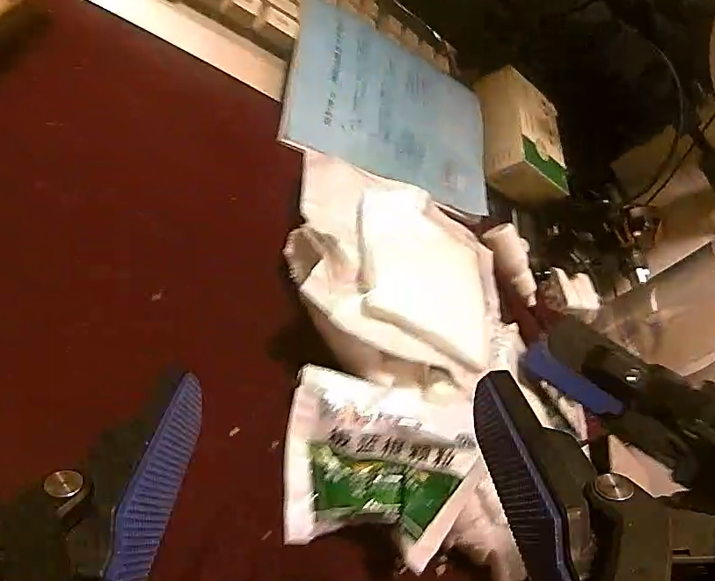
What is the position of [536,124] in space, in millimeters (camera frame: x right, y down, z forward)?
(159, -144, 446)

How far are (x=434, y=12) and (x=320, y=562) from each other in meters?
0.40

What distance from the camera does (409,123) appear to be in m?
0.36

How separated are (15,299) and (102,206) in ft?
0.20

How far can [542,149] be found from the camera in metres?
0.44

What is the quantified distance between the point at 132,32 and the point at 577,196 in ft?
1.31

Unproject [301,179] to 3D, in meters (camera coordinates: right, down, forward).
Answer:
(-0.032, -0.063, 0.306)

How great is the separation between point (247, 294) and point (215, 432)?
7.2cm

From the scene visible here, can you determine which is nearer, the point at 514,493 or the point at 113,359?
the point at 514,493

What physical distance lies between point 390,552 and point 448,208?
237mm

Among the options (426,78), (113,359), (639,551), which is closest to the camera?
(639,551)

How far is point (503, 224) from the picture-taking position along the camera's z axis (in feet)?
1.43

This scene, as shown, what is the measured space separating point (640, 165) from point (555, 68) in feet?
0.48

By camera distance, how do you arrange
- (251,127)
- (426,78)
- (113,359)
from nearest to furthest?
1. (113,359)
2. (251,127)
3. (426,78)

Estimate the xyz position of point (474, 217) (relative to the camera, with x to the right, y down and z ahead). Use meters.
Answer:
(0.090, -0.055, 0.411)

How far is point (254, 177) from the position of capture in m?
0.29

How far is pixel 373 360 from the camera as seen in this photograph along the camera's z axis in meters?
0.23

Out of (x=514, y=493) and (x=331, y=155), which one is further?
(x=331, y=155)

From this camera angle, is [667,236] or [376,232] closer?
[376,232]

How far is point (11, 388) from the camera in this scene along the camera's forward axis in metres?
0.16

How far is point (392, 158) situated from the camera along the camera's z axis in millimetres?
346

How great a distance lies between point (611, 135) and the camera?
1.591 ft

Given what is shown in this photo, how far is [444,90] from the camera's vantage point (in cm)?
40.0
